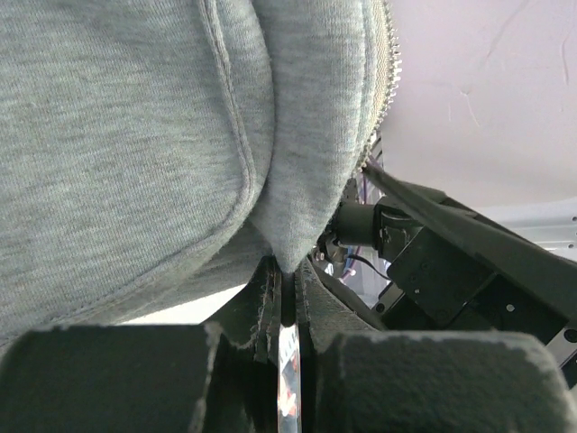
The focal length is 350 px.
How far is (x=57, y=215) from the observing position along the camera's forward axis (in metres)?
0.11

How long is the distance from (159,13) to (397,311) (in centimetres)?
19.7

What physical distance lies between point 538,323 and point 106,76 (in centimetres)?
20.2

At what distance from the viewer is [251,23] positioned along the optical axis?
11.0 centimetres

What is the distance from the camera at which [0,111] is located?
9.9 cm

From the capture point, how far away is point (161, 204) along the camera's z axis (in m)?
0.12

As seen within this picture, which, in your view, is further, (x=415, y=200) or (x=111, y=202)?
(x=415, y=200)

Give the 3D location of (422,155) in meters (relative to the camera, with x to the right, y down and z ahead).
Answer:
(0.278, -0.134, 0.733)

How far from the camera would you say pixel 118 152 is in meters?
0.11

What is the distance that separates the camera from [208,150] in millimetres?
121

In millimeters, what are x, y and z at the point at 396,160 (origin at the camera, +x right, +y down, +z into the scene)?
(233, -130, 766)

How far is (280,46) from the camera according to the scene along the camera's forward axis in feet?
0.37

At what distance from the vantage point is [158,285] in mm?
122

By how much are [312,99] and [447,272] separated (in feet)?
0.45

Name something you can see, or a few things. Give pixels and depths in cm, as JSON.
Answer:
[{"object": "rumpled grey-green fleece jacket", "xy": [117, 135], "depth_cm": 11.1}]

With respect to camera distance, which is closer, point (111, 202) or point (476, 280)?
point (111, 202)

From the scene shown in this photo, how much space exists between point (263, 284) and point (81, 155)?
2.73 inches

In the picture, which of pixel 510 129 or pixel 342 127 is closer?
pixel 342 127
